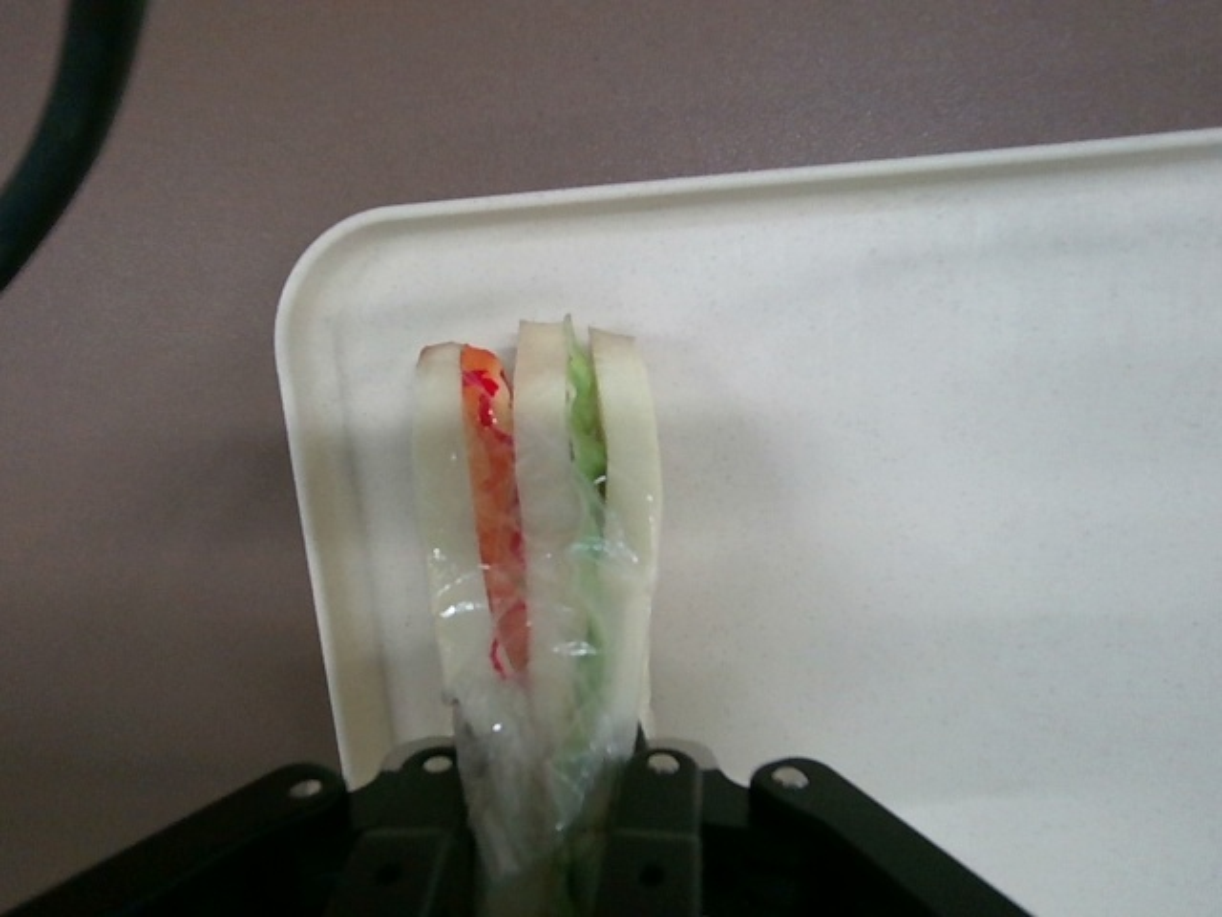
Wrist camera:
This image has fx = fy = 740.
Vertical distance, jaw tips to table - 42 millimetres
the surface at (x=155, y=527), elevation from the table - 0 millimetres
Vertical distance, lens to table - 193 millimetres
